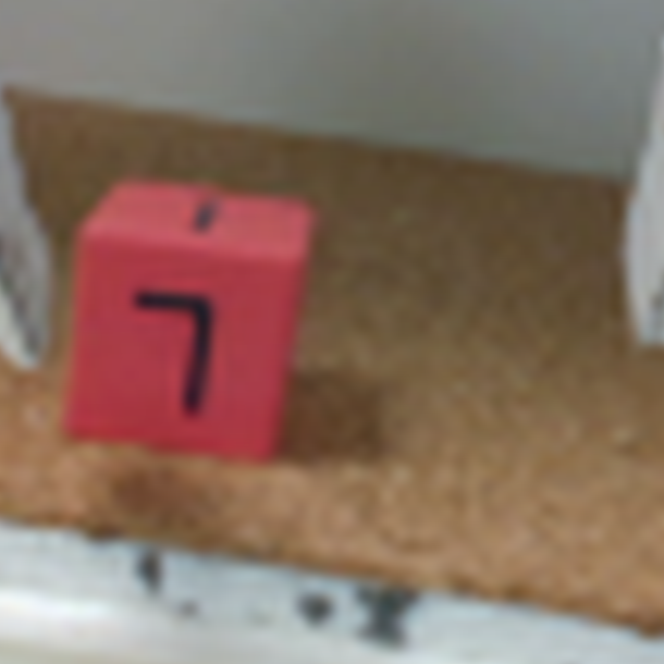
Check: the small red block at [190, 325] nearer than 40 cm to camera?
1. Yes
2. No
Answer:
1. Yes
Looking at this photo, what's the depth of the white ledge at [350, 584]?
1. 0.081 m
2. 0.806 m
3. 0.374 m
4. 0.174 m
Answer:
4. 0.174 m
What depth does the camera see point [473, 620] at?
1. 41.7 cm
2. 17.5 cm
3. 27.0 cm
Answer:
2. 17.5 cm
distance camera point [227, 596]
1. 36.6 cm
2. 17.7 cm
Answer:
2. 17.7 cm
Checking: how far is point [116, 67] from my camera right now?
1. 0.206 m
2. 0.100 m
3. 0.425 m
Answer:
3. 0.425 m
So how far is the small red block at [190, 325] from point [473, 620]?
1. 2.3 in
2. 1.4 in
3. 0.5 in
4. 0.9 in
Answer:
1. 2.3 in
